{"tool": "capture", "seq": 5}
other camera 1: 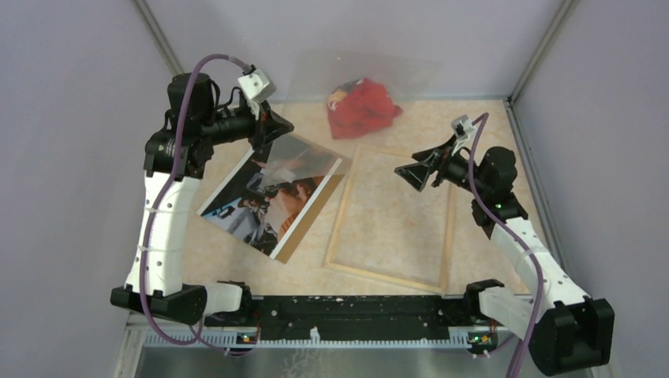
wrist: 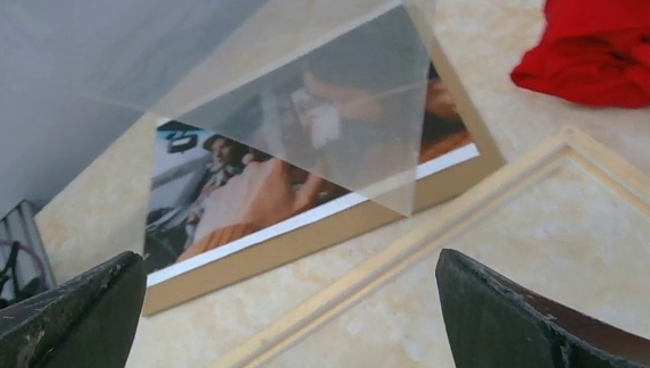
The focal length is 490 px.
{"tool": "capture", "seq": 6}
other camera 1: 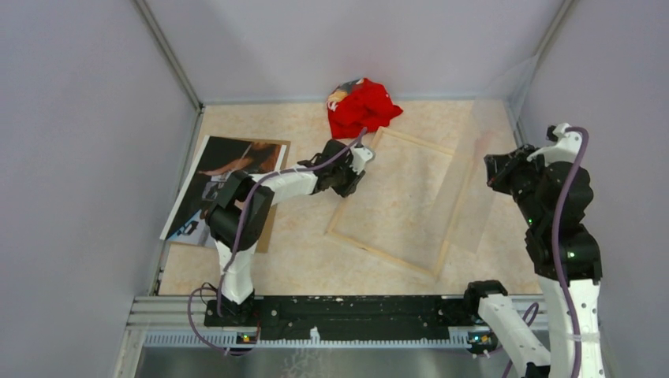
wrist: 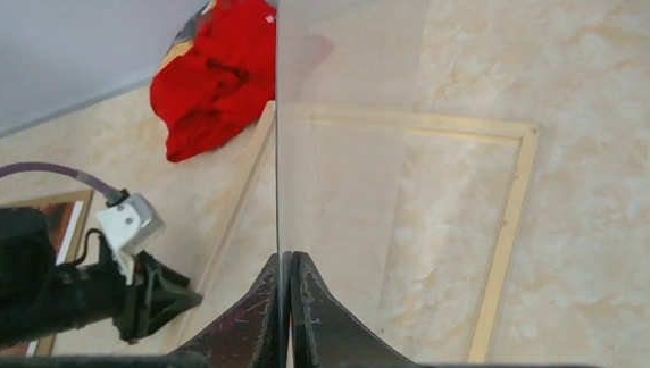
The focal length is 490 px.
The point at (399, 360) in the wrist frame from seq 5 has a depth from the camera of 39 cm.
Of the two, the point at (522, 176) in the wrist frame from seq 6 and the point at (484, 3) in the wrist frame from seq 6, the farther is the point at (484, 3) in the wrist frame from seq 6.
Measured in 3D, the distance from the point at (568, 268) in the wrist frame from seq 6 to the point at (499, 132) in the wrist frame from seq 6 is 16 cm.
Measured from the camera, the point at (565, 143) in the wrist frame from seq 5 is 42 cm away.
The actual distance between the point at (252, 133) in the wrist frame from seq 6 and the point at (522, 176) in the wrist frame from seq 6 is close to 34 cm.
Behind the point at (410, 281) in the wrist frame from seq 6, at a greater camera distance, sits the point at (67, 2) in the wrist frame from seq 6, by 20 cm.
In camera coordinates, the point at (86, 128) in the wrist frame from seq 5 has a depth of 80 cm.
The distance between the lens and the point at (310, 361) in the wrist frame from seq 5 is 42 cm.
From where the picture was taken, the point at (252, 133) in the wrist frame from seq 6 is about 67 cm away.
